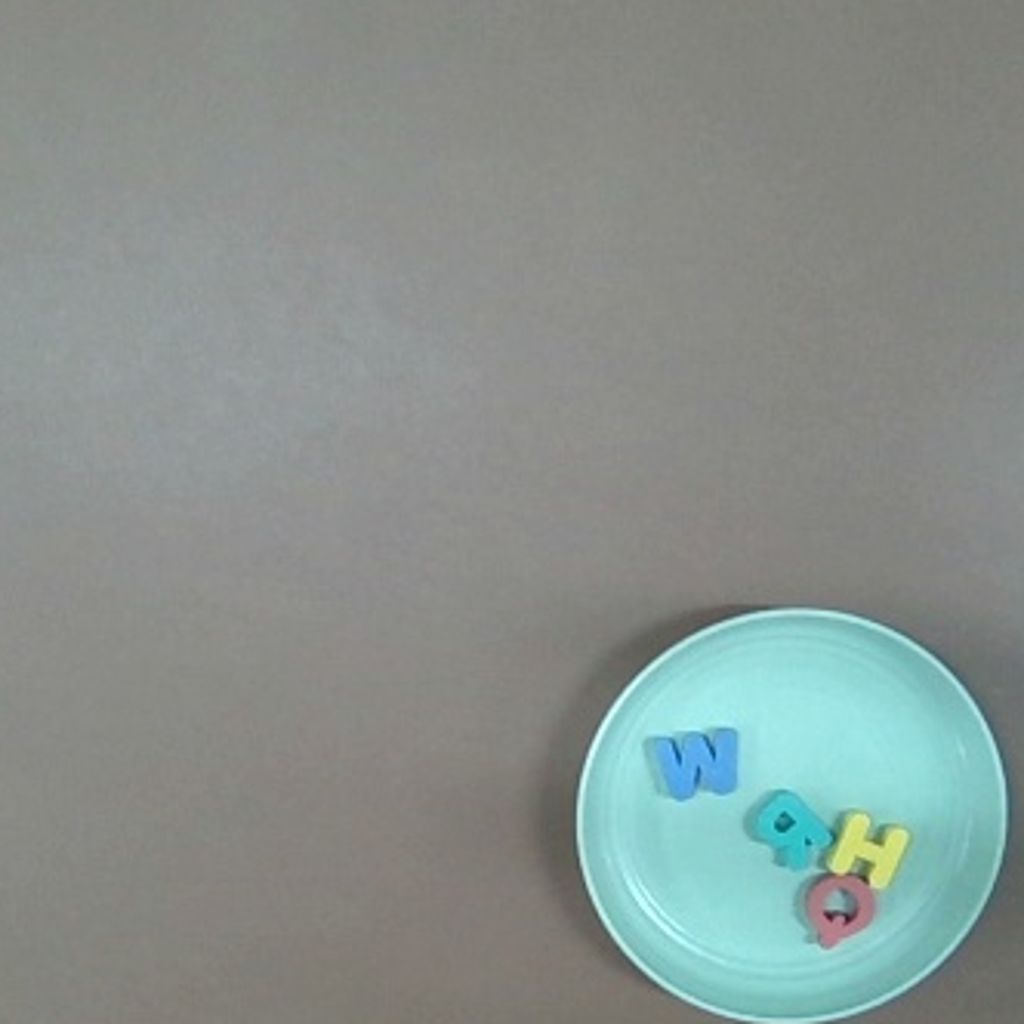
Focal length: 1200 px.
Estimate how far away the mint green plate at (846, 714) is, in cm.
55.9
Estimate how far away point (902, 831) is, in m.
0.570
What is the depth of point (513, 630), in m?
0.575
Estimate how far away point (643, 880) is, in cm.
58.3
